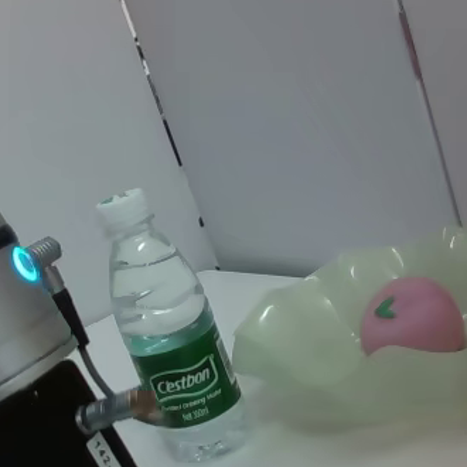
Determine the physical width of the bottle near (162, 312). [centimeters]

5.7 cm

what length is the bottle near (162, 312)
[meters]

0.179 m

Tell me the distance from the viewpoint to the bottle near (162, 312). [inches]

20.7 in

